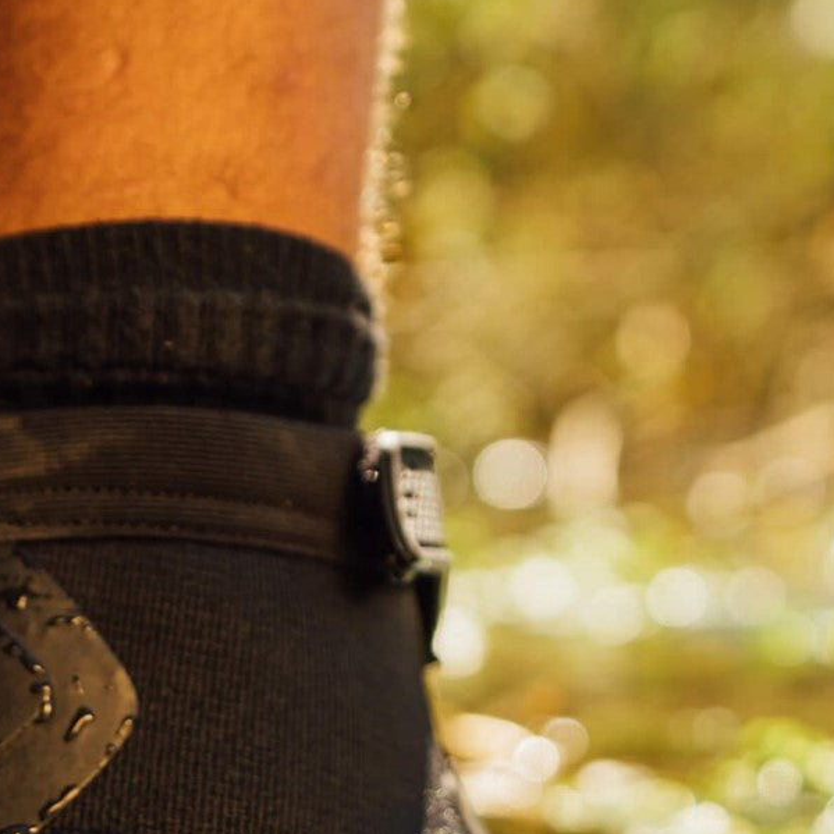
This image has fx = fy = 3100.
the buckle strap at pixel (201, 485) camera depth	22.7 inches
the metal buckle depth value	23.4 inches
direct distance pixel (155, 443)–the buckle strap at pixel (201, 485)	0.5 inches
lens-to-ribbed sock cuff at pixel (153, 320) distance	22.8 inches
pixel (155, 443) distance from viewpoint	22.7 inches
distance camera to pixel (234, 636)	22.7 inches
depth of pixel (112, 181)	23.0 inches
